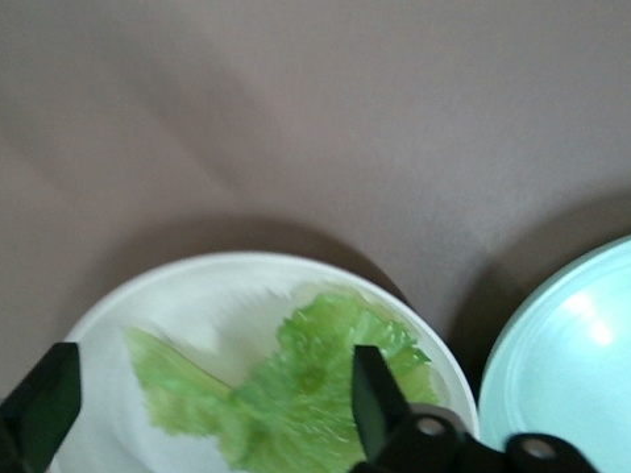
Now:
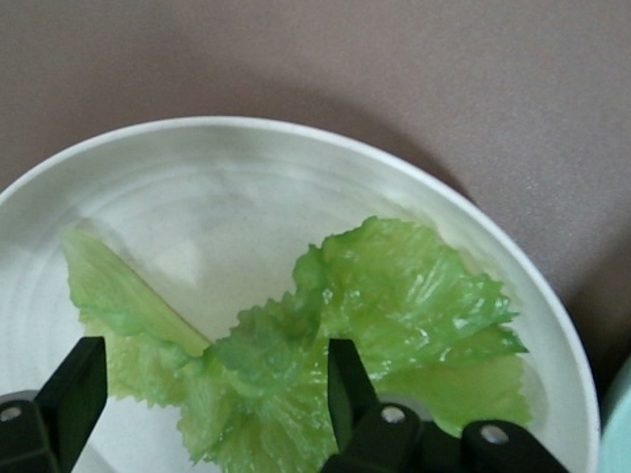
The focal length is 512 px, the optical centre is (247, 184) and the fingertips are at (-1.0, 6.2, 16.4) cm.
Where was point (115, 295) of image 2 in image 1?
[164, 368]
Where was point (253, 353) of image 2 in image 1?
[260, 390]
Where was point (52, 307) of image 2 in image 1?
[120, 381]
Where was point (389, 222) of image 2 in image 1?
[330, 296]
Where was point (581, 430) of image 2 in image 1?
[465, 403]
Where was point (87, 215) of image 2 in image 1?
[138, 317]
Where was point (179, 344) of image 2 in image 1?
[212, 393]
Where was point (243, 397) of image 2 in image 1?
[258, 420]
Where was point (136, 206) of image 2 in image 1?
[169, 306]
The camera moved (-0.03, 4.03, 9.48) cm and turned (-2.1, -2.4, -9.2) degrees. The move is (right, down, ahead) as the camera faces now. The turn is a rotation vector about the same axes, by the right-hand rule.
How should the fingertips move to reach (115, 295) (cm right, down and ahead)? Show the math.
Same point in image 1: (164, 368)
Lens distortion: small
Without the rotation = (164, 368) rotated by (2.1, 2.4, 9.2) degrees = (160, 332)
Parallax in x = 160 − 115 = 45 px
Pixels from centre = 160 − 247 = -87 px
Depth = (focal length × move right − pixels from centre × move ahead) / parallax = (512 × (-0.03) − (-87) × 9.48) / 45 = (-15.36 − (-824.76)) / 45 = 809.4 / 45 = 18.0 cm
Right of the camera = (x − centre x) × depth / focal length = (115 − 247) × 18.0 / 512 = -4.6 cm
Down from the camera = (y − centre y) × depth / focal length = (295 − 184) × 18.0 / 512 = 3.9 cm
Offset = (right, down, depth) − fingertips = (-4.6, 3.9, 18.0) − (-1.0, 6.2, 16.4) = (-3.6, -2.3, 1.6) cm
Between the fingers? no
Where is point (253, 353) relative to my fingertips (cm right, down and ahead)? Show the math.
Same point in image 1: (260, 390)
Lens distortion: small
Without the rotation = (260, 390) rotated by (2.1, 2.4, 9.2) degrees = (250, 370)
Parallax in y = 370 − 353 = 17 px
Pixels from centre = 370 − 184 = 186 px
Depth = (focal length × move down − pixels from centre × move ahead) / parallax = (512 × 4.03 − 186 × 9.48) / 17 = (2063.36 − 1763.28) / 17 = 300.08 / 17 = 17.7 cm
Right of the camera = (x − centre x) × depth / focal length = (253 − 247) × 17.7 / 512 = 0.2 cm
Down from the camera = (y − centre y) × depth / focal length = (353 − 184) × 17.7 / 512 = 5.8 cm
Offset = (right, down, depth) − fingertips = (0.2, 5.8, 17.7) − (-1.0, 6.2, 16.4) = (1.2, -0.4, 1.3) cm
Between the fingers? maybe
